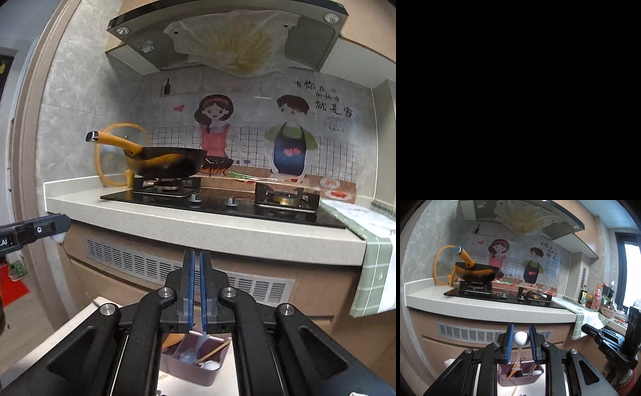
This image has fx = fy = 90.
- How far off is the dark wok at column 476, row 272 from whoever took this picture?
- 41.9 centimetres.
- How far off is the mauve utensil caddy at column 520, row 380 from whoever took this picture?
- 28.0 centimetres.
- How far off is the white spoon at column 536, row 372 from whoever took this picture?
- 32.9 centimetres.
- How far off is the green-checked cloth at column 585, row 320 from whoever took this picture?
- 52.3 centimetres.
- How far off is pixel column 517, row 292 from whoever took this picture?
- 80.4 centimetres.
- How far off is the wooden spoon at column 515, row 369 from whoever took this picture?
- 32.0 centimetres.
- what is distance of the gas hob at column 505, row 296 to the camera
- 47.4 centimetres.
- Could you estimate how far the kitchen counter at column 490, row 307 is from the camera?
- 31.3 centimetres.
